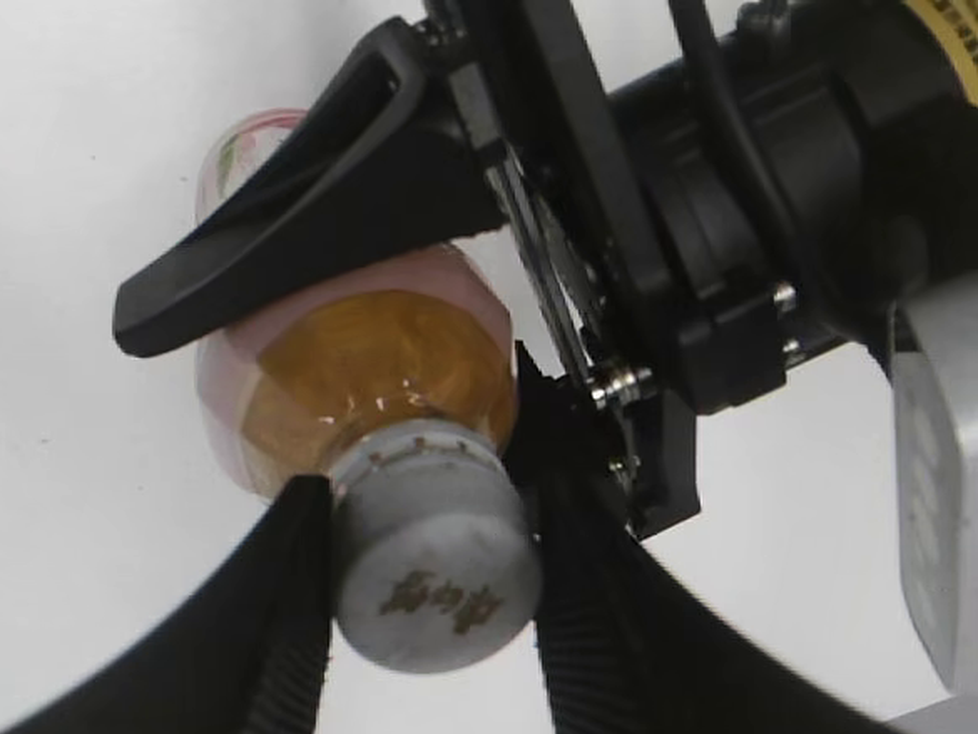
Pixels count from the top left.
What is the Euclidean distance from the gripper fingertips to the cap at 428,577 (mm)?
26
